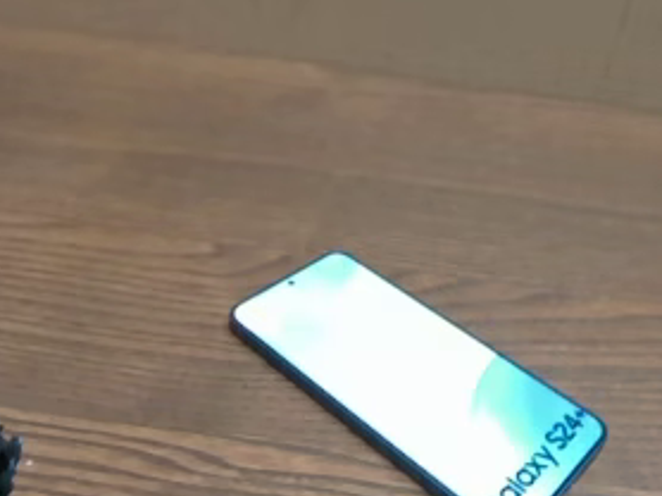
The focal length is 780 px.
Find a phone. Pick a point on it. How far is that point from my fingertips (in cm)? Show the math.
Where the fingertips would meet: at (375, 444), depth ~ 9.5 cm
Phone: at (446, 406), depth ~ 31.5 cm
Ahead = object depth - fingertip depth = 31.5 - 9.5 = 22.0 cm
Right of the fingertips ~ 2.7 cm
Down from the fingertips ~ 6.2 cm
Distance = sqrt(ahead**2 + right**2 + down**2) = sqrt(22.0**2 + 2.7**2 + 6.2**2) = 23.0 cm
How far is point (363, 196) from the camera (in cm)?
46.0
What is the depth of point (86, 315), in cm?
34.7
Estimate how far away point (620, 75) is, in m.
0.617
